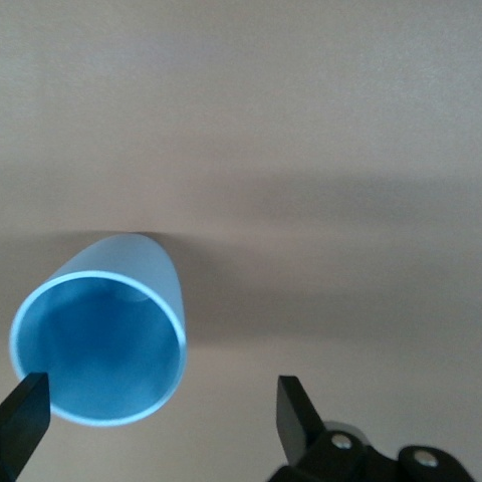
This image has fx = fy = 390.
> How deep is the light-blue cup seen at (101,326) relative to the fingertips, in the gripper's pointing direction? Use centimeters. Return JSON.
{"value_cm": 8.4}
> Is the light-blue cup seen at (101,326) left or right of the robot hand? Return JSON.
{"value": "left"}
